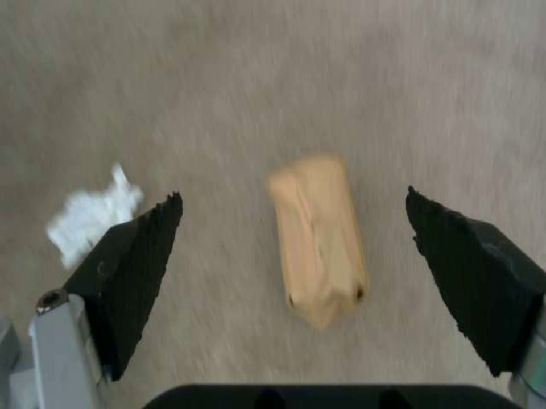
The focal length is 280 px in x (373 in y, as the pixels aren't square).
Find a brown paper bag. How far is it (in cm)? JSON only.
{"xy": [318, 232], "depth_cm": 30.3}
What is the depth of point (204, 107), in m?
0.41
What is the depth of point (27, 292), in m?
0.36
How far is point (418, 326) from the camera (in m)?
0.35
